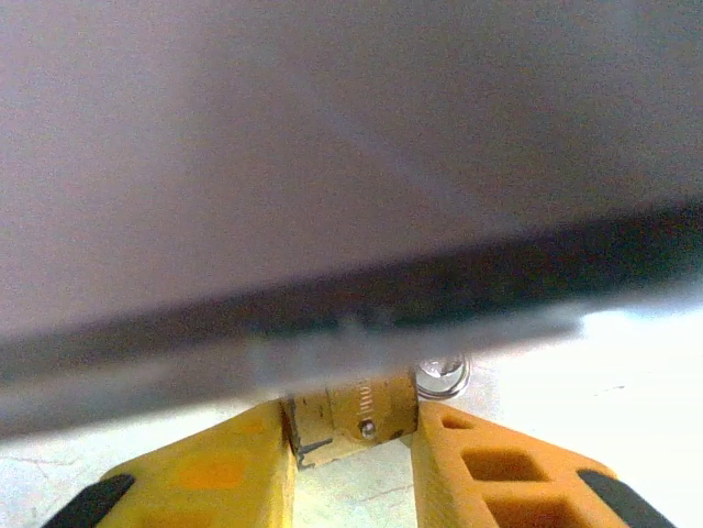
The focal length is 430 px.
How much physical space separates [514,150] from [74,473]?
0.13 m

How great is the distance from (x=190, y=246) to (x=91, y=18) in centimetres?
6.4

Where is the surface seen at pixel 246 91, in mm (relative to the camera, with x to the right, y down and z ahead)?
(-23, -40, 100)

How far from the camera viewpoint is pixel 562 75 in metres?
0.09

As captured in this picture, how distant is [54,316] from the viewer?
0.10 meters

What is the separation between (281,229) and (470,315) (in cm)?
4.6

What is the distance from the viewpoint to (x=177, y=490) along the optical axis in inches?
2.41

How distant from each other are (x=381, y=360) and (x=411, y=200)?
0.116 feet

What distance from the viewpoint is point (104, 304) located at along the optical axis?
10.0 cm

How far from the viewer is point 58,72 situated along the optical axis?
0.349ft

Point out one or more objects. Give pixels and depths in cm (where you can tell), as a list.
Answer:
- small brass padlock (354, 416): 8.0 cm
- little silver ring (442, 376)

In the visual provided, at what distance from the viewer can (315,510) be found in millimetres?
97

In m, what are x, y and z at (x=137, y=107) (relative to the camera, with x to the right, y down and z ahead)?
(-0.051, -0.038, 0.104)

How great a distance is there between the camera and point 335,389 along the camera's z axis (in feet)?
0.26

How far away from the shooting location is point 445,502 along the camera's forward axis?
62mm
